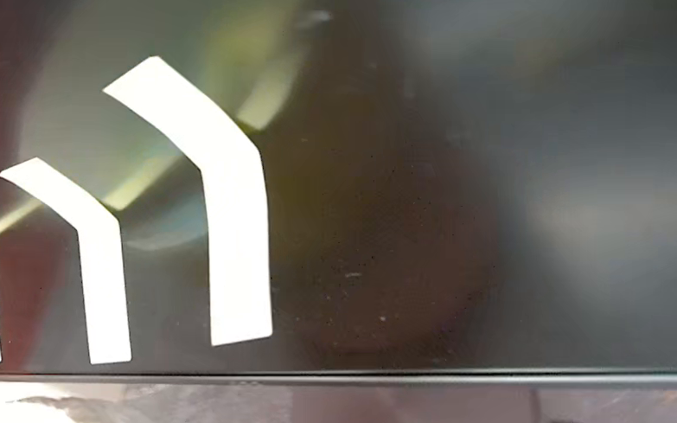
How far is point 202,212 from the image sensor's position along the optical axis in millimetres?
180

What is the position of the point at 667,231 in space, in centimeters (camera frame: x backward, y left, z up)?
(-16.4, -8.2, -0.3)

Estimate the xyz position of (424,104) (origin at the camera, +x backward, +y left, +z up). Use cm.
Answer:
(-12.9, -1.8, 2.2)

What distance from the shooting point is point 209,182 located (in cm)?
16.5

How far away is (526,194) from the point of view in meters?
0.154

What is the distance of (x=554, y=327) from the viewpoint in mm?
228

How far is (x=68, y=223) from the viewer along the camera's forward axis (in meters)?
0.198

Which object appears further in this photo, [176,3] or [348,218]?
[348,218]

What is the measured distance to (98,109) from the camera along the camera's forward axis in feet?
0.459

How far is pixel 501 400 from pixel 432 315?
24.5 cm

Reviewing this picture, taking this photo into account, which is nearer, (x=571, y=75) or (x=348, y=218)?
(x=571, y=75)

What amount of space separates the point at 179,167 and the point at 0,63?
0.053 metres

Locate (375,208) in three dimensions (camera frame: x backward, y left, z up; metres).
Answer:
(-0.168, -0.009, 0.002)

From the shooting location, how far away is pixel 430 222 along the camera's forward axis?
0.564 ft

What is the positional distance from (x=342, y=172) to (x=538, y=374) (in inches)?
6.29

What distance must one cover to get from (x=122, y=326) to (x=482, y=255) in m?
0.115

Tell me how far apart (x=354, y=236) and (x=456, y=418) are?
0.310m

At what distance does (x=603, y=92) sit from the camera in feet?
0.398

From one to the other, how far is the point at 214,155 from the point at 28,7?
58 mm

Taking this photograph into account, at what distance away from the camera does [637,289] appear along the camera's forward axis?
193 millimetres
